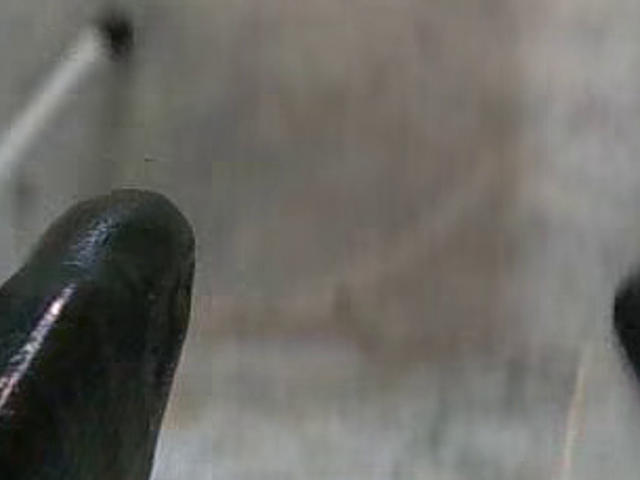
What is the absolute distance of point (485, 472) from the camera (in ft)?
1.95

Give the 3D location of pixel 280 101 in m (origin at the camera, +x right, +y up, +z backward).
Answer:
(-0.030, 0.107, -0.653)

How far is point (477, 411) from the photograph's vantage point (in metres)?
0.60

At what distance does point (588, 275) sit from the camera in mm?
583

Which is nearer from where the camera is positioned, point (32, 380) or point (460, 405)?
point (32, 380)

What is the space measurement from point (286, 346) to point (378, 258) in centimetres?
9.6

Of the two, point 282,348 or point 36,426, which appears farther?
point 282,348

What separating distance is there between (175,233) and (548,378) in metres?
0.53

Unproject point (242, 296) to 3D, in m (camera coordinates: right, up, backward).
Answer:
(-0.057, -0.042, -0.654)

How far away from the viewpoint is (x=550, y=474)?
22.86 inches

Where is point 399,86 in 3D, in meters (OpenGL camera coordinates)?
(0.060, 0.115, -0.629)

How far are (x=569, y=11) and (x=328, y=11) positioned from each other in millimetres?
183

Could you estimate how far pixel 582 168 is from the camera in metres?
0.59

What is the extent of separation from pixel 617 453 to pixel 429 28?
0.34 metres

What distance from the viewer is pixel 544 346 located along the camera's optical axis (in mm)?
587

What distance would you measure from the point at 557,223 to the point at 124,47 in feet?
1.21

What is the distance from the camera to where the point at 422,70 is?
24.59 inches

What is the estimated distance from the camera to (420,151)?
622 millimetres

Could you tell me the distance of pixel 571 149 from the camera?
59.3 centimetres

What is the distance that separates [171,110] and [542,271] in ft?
1.03

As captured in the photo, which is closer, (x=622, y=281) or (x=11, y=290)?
(x=11, y=290)
